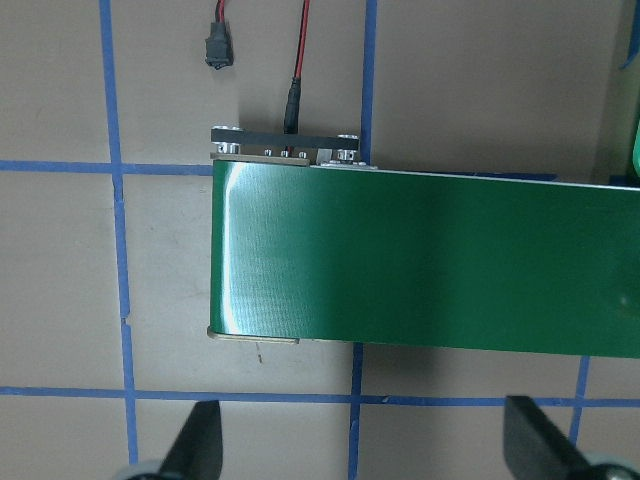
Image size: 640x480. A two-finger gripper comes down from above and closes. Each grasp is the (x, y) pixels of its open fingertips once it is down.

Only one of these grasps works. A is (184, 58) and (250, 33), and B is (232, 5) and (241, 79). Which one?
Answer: A

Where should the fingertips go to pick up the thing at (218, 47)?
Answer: [[196, 48], [241, 41]]

